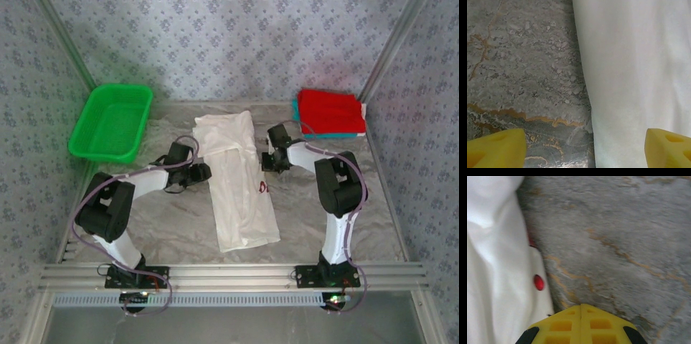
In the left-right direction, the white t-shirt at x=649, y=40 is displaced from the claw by 43 millimetres right.
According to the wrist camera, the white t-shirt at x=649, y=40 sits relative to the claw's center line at 24 millimetres up.
